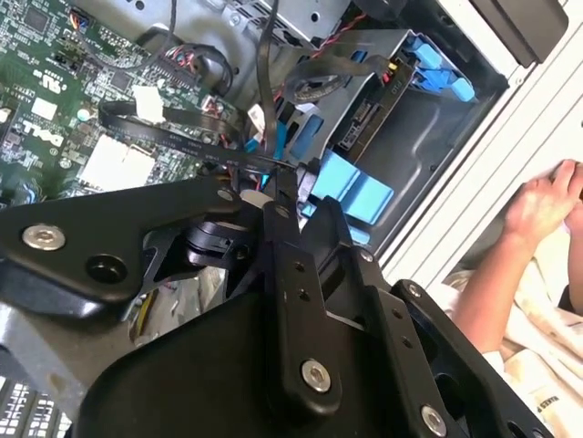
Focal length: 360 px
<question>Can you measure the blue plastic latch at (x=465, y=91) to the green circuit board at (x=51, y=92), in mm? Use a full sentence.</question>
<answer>The distance of the blue plastic latch at (x=465, y=91) from the green circuit board at (x=51, y=92) is about 275 mm.</answer>
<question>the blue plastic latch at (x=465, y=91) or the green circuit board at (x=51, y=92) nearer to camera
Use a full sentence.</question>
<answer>Of the green circuit board at (x=51, y=92) and the blue plastic latch at (x=465, y=91), the one nearer the lens is the blue plastic latch.</answer>
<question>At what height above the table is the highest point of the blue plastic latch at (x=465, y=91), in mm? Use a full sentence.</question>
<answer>Measured up from the table, the highest point of the blue plastic latch at (x=465, y=91) is at 157 mm.</answer>
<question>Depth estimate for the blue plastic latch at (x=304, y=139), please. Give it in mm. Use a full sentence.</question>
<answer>From the lens, the blue plastic latch at (x=304, y=139) is about 228 mm away.</answer>
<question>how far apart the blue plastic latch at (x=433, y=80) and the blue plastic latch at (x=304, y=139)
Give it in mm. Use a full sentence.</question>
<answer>The distance from the blue plastic latch at (x=433, y=80) to the blue plastic latch at (x=304, y=139) is 87 mm.</answer>
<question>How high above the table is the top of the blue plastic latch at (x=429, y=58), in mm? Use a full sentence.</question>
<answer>Measured up from the table, the highest point of the blue plastic latch at (x=429, y=58) is at 154 mm.</answer>
